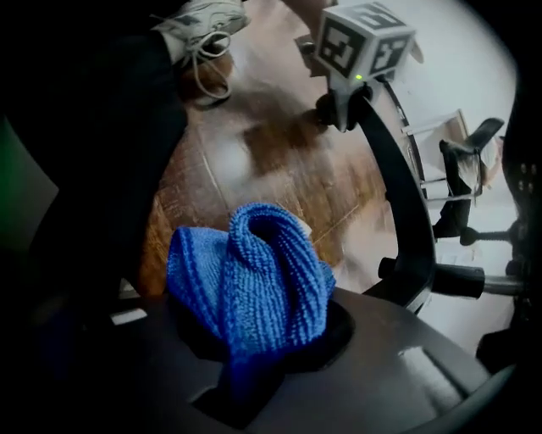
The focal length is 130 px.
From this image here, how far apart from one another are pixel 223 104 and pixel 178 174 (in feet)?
0.387

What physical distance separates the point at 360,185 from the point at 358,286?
26.3 cm

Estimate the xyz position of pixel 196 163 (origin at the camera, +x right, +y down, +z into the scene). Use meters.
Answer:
(-0.085, -0.058, 0.132)

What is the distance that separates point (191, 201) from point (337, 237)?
247mm

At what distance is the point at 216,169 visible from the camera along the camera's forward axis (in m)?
0.142

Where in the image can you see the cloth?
(249,279)

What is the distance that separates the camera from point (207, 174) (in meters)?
0.137

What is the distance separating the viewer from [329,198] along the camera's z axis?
21.9 centimetres

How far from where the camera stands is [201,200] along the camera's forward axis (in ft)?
0.440

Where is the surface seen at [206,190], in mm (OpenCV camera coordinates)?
(-73, -26, 137)

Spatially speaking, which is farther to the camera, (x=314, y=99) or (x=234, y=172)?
(x=314, y=99)

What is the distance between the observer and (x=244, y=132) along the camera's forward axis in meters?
0.156

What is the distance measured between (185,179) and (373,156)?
1.630 feet

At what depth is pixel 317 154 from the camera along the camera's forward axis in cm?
21.1

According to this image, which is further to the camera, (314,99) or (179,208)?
(314,99)

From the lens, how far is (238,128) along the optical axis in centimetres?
15.3

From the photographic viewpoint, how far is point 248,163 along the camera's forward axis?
159 millimetres

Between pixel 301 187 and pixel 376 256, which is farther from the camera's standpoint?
pixel 376 256
